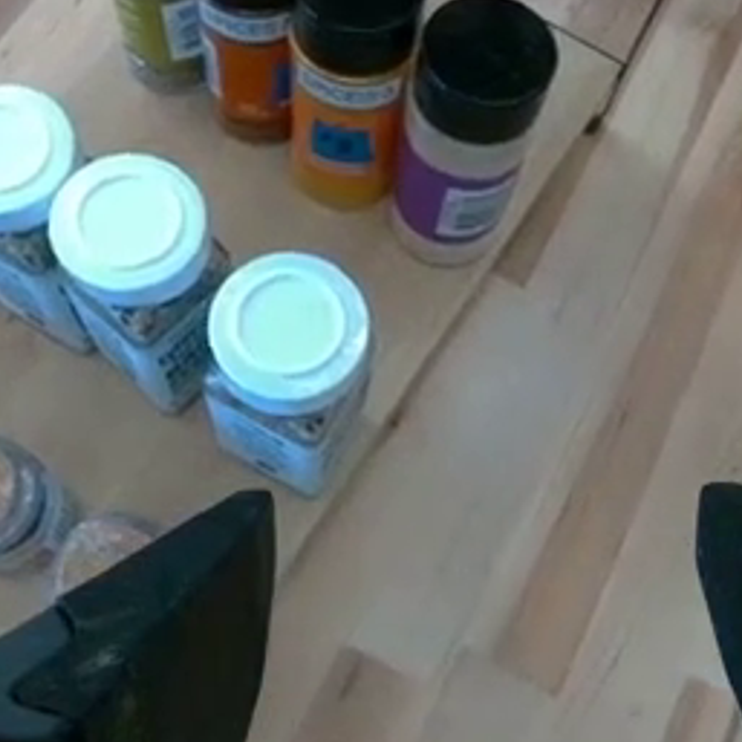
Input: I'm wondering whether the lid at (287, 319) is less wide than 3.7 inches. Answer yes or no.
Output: Yes.
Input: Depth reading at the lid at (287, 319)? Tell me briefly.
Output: It's roughly 10 inches from the lens.
